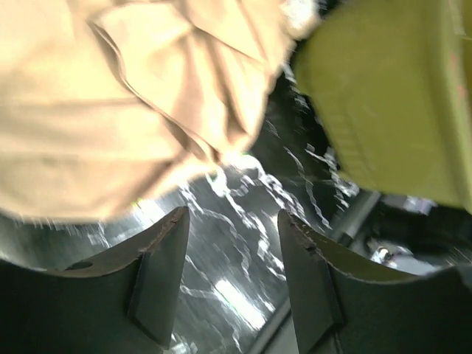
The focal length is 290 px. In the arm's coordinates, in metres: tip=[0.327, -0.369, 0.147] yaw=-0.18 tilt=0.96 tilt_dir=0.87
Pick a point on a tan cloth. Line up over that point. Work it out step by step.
Tan cloth: at (128, 97)
Where the gripper would land: (153, 192)
Error right in the picture ≈ -0.018 m
Error up in the picture ≈ 0.079 m
Picture right, in the arm's axes = (cos(yaw), sin(yaw)) = (cos(-0.18), sin(-0.18)) = (0.984, -0.179)
Picture up, in the arm's axes = (-sin(yaw), cos(yaw)) = (0.179, 0.984)
Move = error right × picture right + error up × picture up = -0.018 × (0.984, -0.179) + 0.079 × (0.179, 0.984) = (-0.004, 0.081) m
Target = tip + move = (0.327, -0.369) + (-0.004, 0.081) = (0.323, -0.288) m
Distance to move = √((-0.004)² + 0.081²) = 0.081 m
Lined up before moving (within 0.02 m)? 0.081 ≥ 0.02, so no
